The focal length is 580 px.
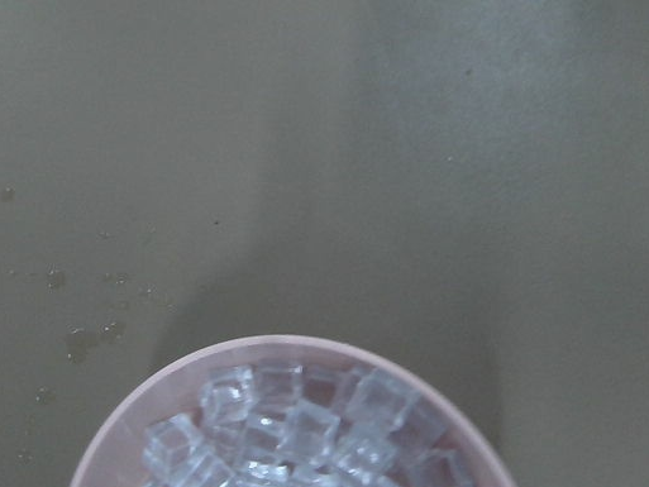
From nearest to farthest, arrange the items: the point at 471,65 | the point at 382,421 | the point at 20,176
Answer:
the point at 382,421 < the point at 471,65 < the point at 20,176

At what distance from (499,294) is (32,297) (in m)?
0.29

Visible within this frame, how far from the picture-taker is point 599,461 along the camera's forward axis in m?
0.30

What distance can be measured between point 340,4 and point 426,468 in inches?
10.67

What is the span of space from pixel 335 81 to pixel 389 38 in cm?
4.0

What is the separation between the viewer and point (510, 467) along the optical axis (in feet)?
1.01

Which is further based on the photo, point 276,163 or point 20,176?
point 20,176

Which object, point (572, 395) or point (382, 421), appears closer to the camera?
point (382, 421)

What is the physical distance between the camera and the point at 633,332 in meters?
0.31

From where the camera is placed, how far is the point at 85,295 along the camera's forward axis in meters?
0.36

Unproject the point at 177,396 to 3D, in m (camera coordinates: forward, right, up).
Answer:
(0.277, -0.070, -0.073)

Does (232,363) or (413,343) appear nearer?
(232,363)

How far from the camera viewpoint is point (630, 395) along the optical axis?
0.30 m

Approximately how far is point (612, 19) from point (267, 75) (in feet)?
0.66

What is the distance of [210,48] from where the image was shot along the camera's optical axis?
1.230ft

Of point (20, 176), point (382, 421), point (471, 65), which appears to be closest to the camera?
point (382, 421)

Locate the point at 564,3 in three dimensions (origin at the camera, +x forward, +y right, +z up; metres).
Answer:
(0.339, 0.137, 0.137)

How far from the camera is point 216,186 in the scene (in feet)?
1.18

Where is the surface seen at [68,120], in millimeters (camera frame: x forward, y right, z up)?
(386, -168, 81)

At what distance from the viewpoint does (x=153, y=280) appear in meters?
0.36

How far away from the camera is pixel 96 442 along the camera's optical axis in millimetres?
248

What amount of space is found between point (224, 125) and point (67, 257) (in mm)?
131

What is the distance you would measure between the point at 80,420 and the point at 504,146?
30.0 cm
